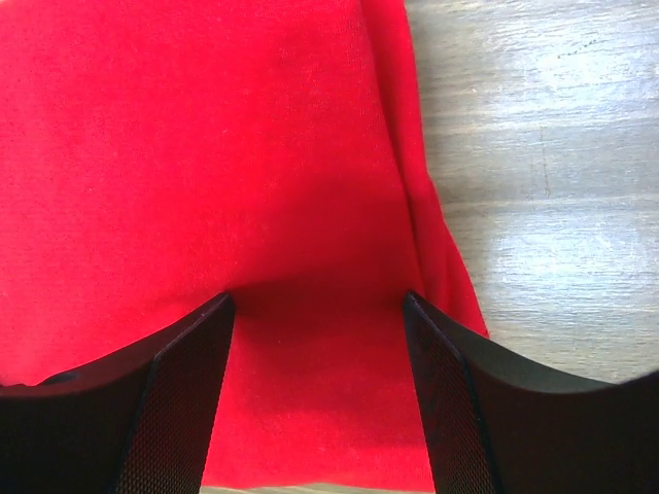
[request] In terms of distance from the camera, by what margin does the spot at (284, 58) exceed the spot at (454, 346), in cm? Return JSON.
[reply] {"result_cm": 3.2}
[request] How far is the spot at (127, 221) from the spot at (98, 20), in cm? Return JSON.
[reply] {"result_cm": 7.0}
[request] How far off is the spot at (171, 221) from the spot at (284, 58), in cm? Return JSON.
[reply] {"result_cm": 7.1}
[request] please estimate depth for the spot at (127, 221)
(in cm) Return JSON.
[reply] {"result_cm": 15.5}
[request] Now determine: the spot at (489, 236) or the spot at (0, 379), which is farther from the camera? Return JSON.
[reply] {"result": "spot at (0, 379)"}
